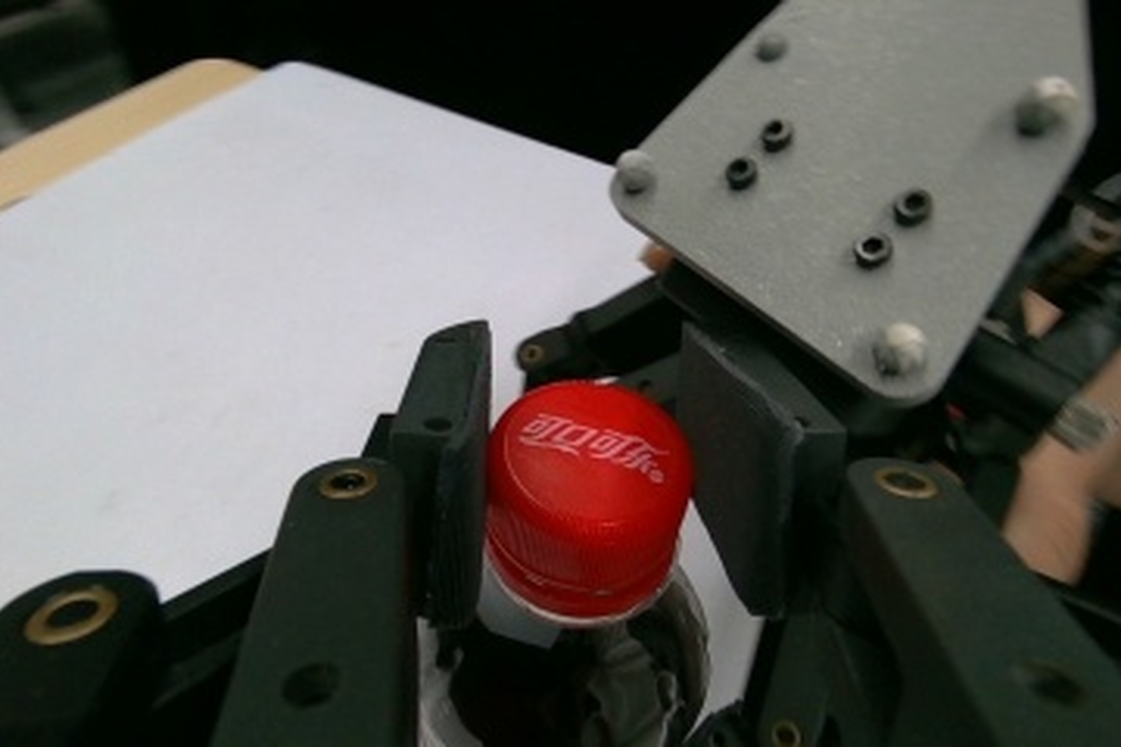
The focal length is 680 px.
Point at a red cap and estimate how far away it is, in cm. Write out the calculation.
Location: (590, 468)
Edges: (490, 501), (686, 501)
Size in the image = 686 - 490 = 196 px
Actual size ≈ 2.7 cm
Depth = focal length × actual size / size in the image = 680 × 2.7 / 196 = 9.4 cm
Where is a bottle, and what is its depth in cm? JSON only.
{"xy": [568, 521], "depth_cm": 8.8}
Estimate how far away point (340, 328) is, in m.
0.38
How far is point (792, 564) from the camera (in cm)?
8.3
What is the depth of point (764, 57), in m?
0.12
